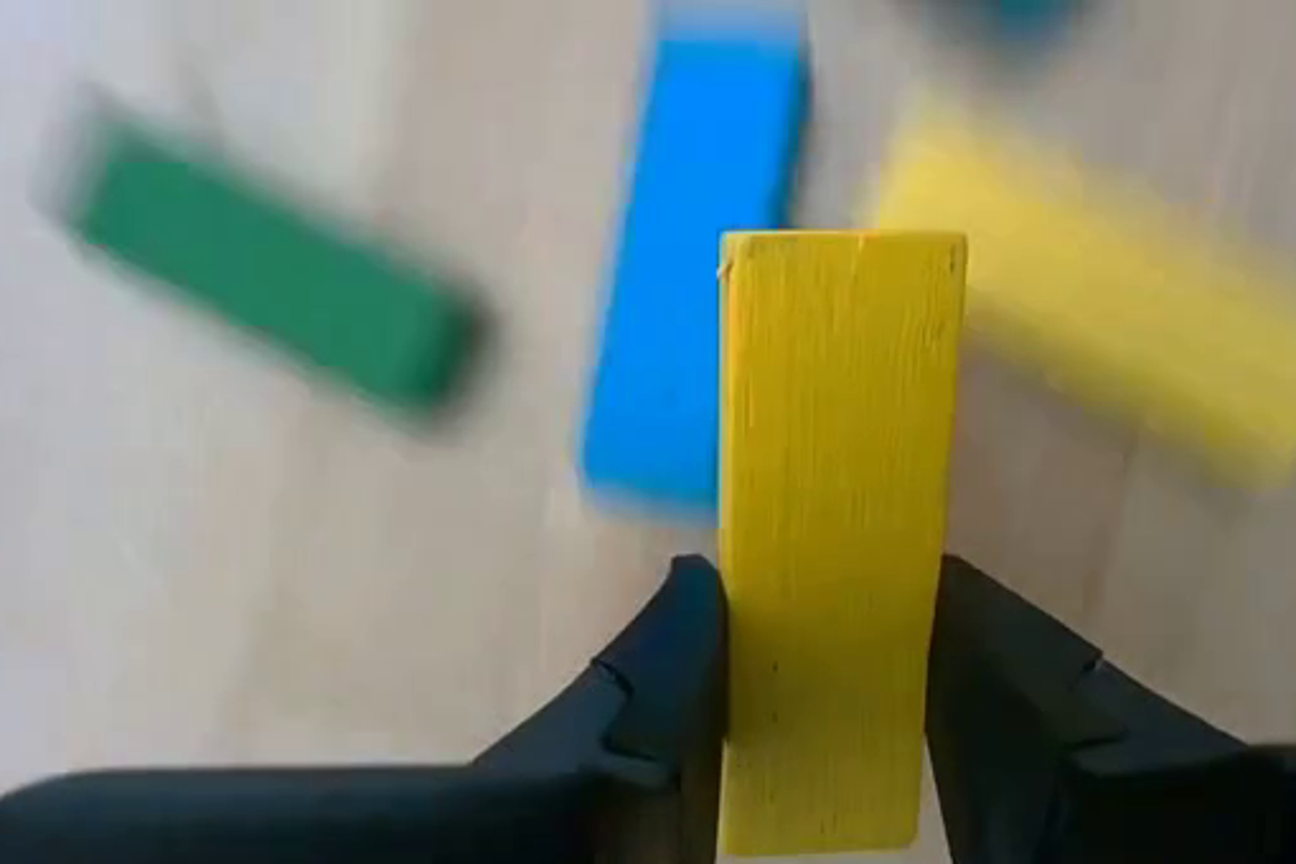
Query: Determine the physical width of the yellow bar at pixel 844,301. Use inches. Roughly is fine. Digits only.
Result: 1
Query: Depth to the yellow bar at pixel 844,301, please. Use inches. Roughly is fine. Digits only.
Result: 3
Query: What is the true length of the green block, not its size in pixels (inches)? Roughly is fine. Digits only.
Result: 3
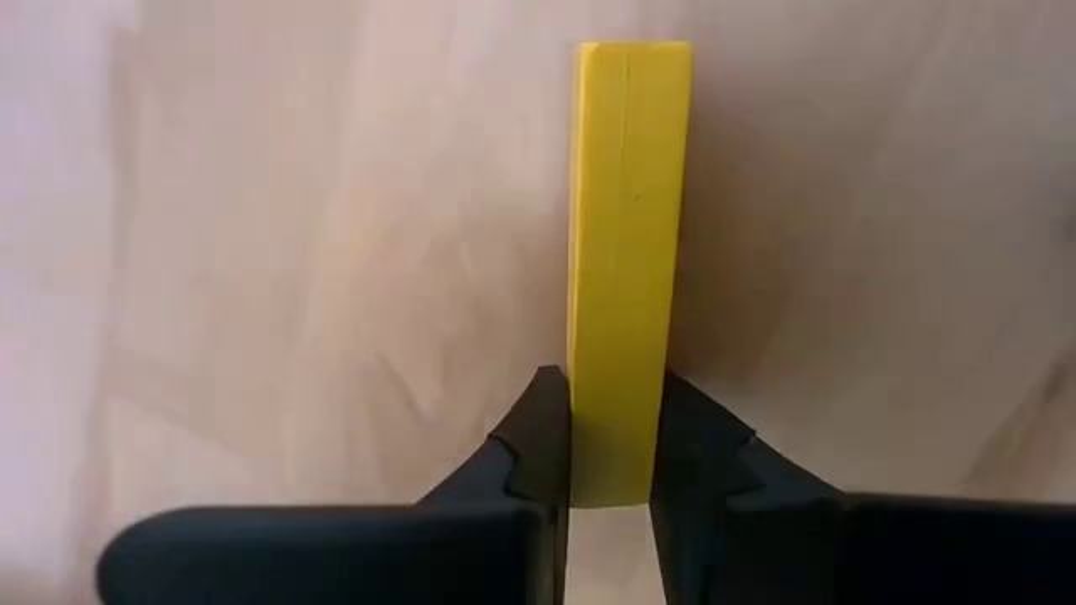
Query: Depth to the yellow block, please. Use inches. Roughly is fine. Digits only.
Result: 3
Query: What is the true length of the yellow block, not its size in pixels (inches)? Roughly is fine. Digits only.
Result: 3
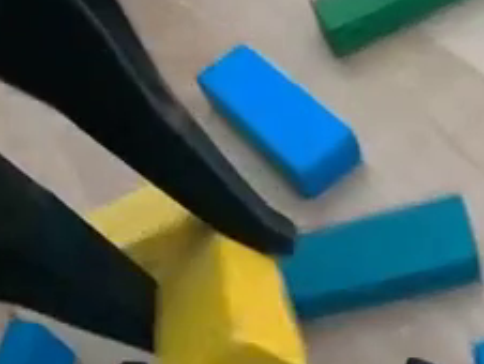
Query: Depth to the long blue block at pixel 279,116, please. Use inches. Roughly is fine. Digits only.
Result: 10
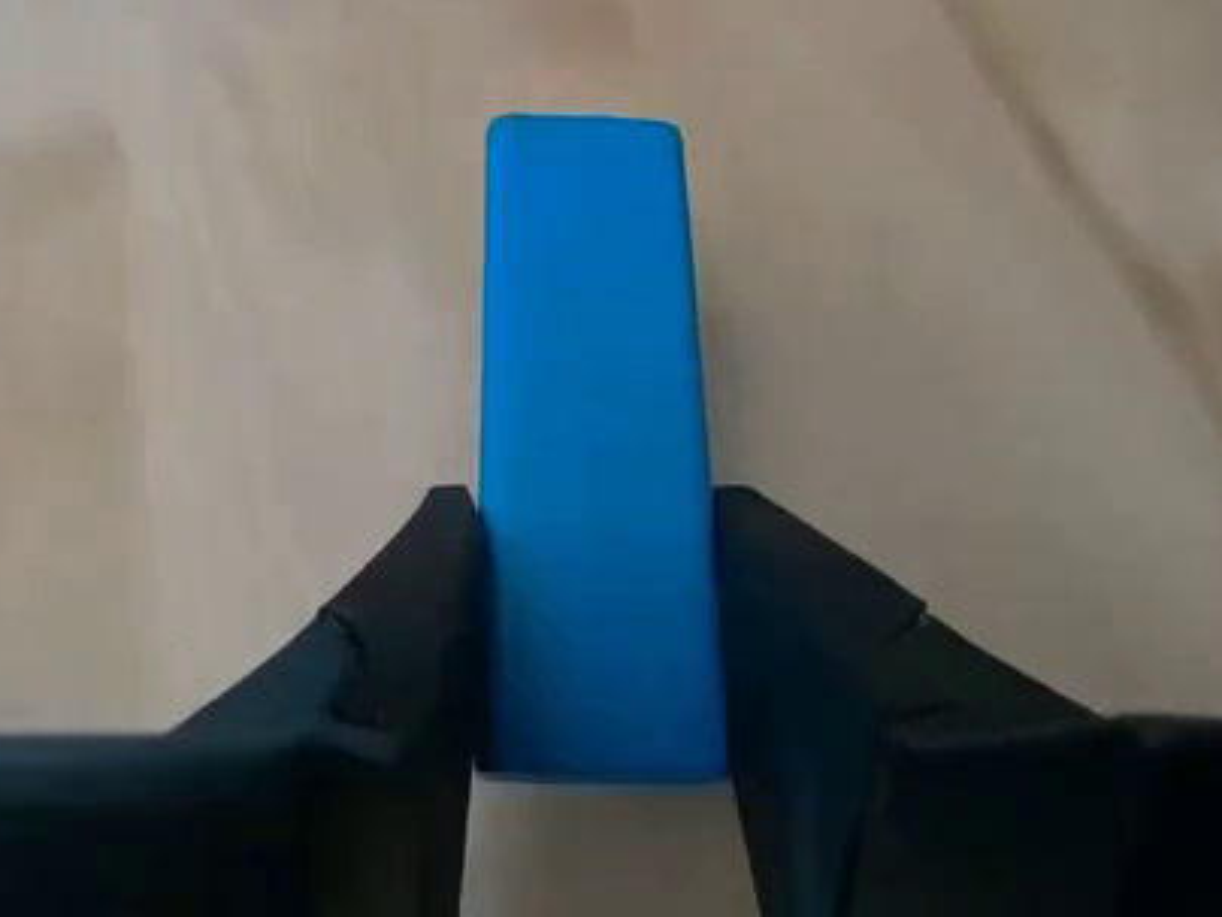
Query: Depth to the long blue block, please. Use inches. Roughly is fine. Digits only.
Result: 4
